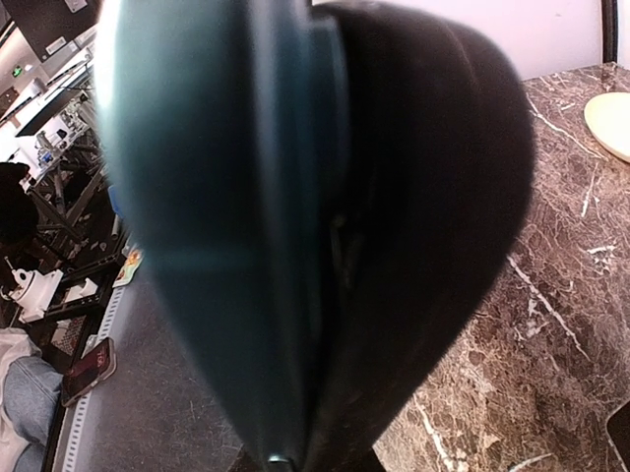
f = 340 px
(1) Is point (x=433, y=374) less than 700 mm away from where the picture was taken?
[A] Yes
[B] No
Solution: [A] Yes
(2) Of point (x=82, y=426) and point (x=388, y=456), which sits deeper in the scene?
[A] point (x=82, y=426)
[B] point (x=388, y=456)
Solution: [A] point (x=82, y=426)
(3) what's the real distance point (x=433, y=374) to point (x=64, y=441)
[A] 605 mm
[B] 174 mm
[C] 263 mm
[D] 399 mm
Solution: [A] 605 mm
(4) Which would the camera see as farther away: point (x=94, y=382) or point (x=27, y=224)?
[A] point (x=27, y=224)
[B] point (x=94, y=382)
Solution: [A] point (x=27, y=224)
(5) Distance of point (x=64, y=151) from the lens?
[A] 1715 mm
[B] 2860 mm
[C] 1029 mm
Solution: [B] 2860 mm
